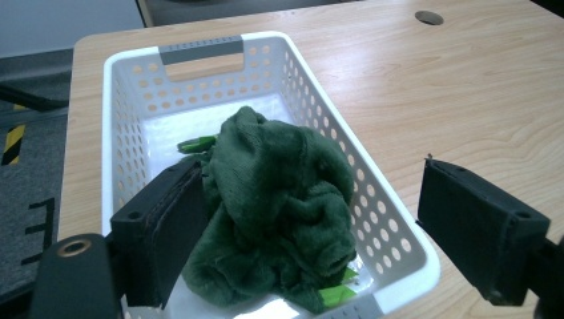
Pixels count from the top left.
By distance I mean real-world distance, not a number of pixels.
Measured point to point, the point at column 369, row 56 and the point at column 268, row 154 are 305 mm apart.
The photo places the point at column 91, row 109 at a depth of 318 mm.
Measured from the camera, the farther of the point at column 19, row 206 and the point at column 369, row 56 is the point at column 19, row 206.
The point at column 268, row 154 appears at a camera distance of 177 mm.
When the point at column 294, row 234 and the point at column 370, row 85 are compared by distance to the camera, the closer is the point at column 294, row 234.
